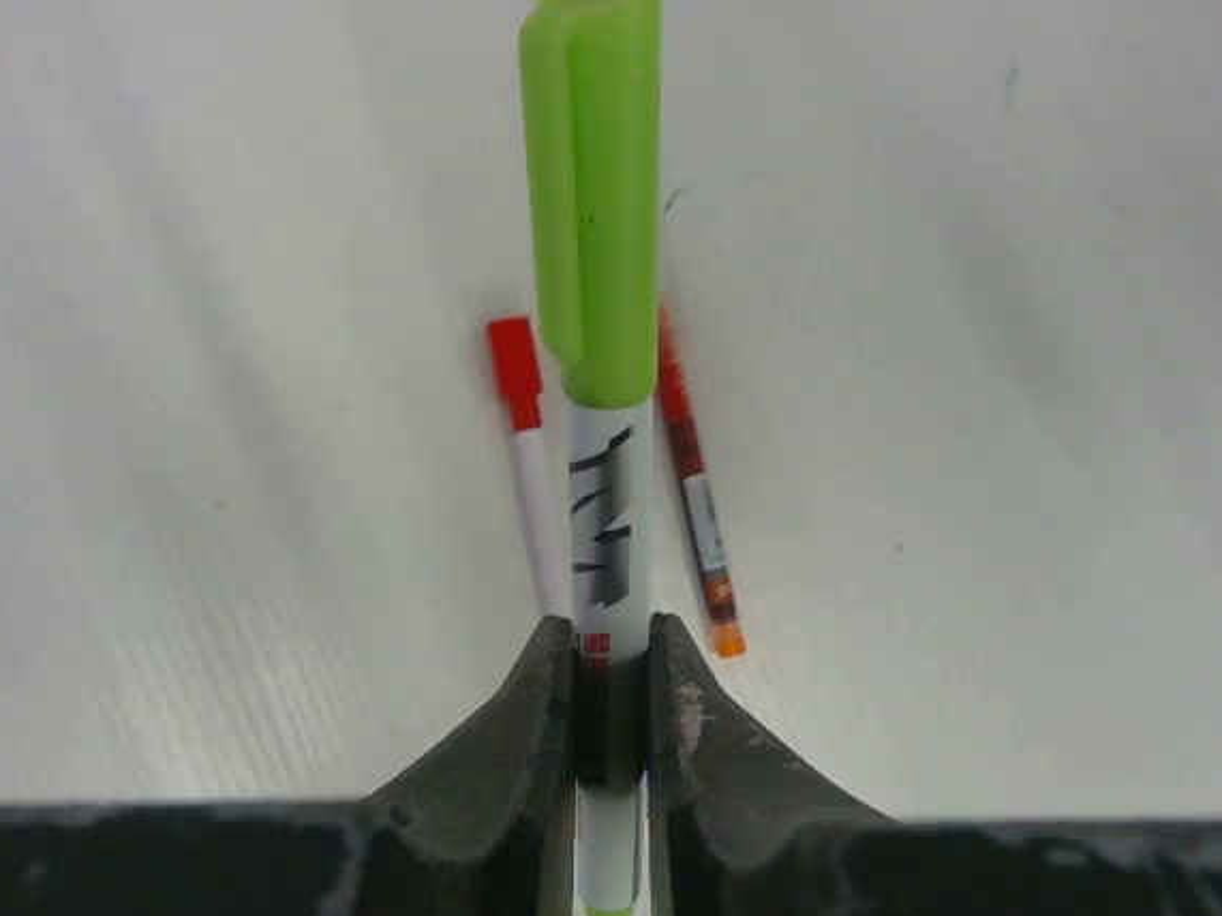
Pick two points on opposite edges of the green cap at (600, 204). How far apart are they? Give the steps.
Real span ≈ 1.2 cm
Edges: (531, 204), (655, 204)
Span in the image = 655 - 531 = 124 px
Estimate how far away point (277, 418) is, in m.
0.27
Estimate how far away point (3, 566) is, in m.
0.25
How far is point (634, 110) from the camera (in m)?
0.08
